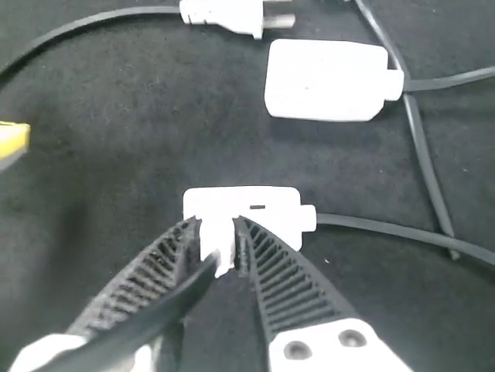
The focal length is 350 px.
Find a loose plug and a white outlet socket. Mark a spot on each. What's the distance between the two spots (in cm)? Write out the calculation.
Loose plug: at (233, 12), depth ≈ 16.1 cm
White outlet socket: at (246, 210), depth ≈ 14.5 cm
Gap across the image ≈ 8.9 cm
Depth gap = 16.1 − 14.5 = 1.6 cm
Straight-line distance = √(gap across the image² + depth gap²) = √(8.9² + 1.6²) = 9.0 cm
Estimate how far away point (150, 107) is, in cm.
17.7
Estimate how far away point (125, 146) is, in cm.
17.6
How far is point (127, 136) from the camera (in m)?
0.177
